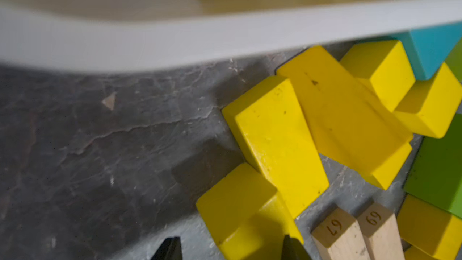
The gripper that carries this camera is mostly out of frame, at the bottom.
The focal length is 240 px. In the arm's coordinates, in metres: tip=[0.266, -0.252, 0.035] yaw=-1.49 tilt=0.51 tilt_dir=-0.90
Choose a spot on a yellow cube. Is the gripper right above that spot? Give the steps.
Yellow cube: at (243, 211)
Where the gripper would land: (229, 252)
Offset right in the image: about 0.005 m
Offset up in the image: about 0.017 m
Image right, in the arm's axes = (cos(yaw), sin(yaw)) = (cos(-1.49), sin(-1.49)) = (0.081, -0.997)
Image up, in the arm's axes = (-sin(yaw), cos(yaw)) = (0.997, 0.081)
Move = offset right * image right + offset up * image up = 0.005 * (0.081, -0.997) + 0.017 * (0.997, 0.081) = (0.017, -0.004) m
New position = tip + move = (0.266, -0.252) + (0.017, -0.004) = (0.283, -0.256) m
Distance to move = sqrt(0.017^2 + (-0.004)^2) = 0.017 m
Lined up (within 0.02 m)? 0.017 < 0.02, so yes
